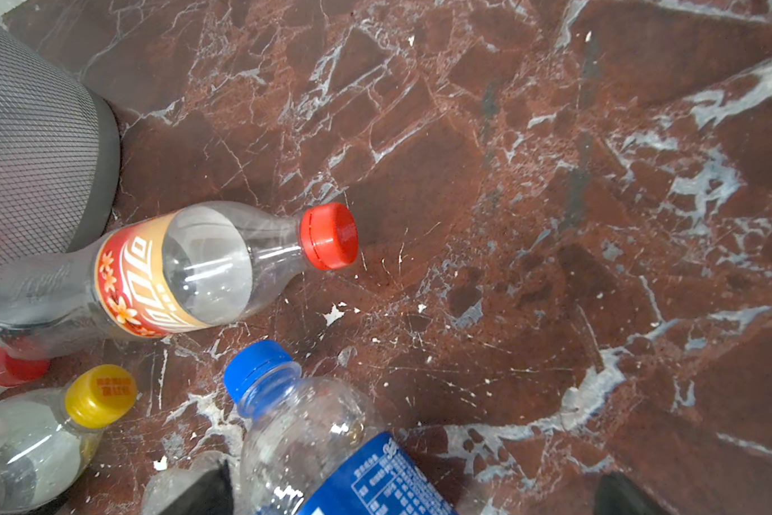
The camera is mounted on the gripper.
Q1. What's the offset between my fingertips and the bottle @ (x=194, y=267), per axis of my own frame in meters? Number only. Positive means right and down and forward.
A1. [-0.097, -0.010, +0.098]

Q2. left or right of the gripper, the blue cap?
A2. left

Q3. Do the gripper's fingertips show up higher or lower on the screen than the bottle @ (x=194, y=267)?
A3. lower

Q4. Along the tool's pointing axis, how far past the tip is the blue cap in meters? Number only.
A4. 0.078

